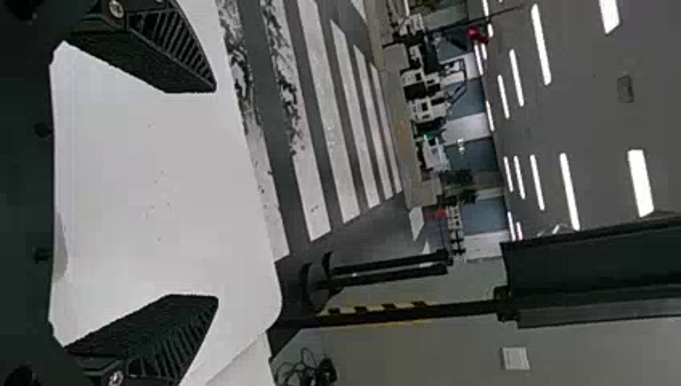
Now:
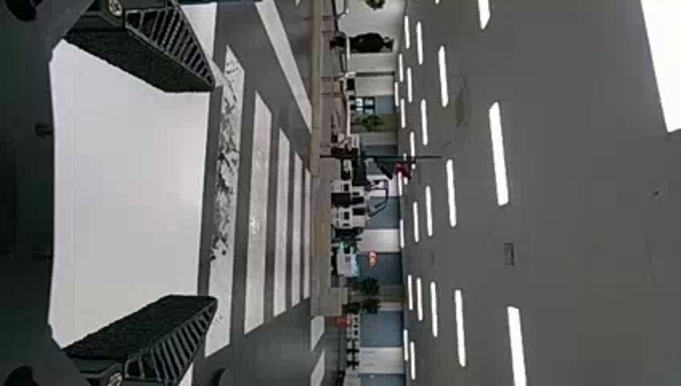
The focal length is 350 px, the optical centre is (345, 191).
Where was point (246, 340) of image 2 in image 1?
[346, 228]
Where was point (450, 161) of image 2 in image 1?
[535, 6]
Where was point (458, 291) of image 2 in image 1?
[563, 154]
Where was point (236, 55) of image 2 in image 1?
out of view
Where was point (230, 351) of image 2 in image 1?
[333, 237]
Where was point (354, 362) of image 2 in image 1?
[460, 250]
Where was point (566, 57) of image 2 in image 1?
out of view
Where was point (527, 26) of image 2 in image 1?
out of view
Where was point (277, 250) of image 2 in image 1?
[357, 146]
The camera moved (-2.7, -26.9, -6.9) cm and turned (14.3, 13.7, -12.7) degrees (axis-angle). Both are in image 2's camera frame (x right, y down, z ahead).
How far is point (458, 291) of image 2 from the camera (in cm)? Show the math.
Match in image 1: (563, 154)
Lens distortion: small
Without the rotation = (563, 154) rotated by (-14.3, -13.7, 12.7) degrees = (457, 277)
Disparity in y = 277 - 291 = -14 px
Pixels from centre = 277 - 191 = 86 px
Depth = (focal length · move down - pixels from centre · move ahead) / disparity = (350 · (-26.9) - 86 · (-6.9)) / (-14) = (-9415 - (-593.4)) / (-14) = -8821.6 / (-14) = 630.1 cm
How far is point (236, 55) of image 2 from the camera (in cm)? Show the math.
Match in image 1: out of view, so can't triangulate
Depth by eye ≈ 290.3 cm
